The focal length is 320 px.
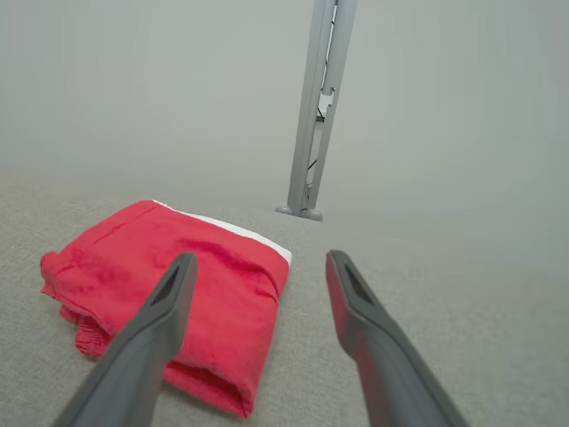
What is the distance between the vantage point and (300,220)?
1.456 ft

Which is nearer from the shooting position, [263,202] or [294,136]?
[294,136]

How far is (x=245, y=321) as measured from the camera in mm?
199

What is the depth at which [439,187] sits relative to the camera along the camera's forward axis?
0.689 meters

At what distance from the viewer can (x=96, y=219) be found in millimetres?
355

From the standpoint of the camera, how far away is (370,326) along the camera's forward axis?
7.8 centimetres

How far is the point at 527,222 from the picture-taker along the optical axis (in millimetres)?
684

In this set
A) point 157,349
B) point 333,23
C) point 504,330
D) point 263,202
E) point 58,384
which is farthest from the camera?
point 263,202

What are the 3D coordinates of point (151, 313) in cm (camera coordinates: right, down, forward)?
(-3.3, 2.5, 7.5)

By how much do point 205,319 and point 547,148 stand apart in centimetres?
71.1

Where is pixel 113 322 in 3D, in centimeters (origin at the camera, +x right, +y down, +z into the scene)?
(-9.8, 6.2, 17.2)

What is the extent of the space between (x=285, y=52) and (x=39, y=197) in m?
0.493

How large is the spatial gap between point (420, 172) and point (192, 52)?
1.726 ft

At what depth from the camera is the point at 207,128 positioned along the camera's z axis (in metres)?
0.713

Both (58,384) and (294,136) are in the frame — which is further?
(294,136)

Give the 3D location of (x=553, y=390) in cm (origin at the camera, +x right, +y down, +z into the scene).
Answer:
(20.4, 13.4, 24.3)

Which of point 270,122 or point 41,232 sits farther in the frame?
point 270,122

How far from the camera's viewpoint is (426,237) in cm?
73.6

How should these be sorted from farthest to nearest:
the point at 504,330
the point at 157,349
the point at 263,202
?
the point at 263,202 → the point at 504,330 → the point at 157,349

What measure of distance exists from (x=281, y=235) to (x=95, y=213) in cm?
22.6

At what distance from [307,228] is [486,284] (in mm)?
209

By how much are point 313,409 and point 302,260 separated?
16.3 centimetres

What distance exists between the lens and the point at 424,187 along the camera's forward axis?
694mm
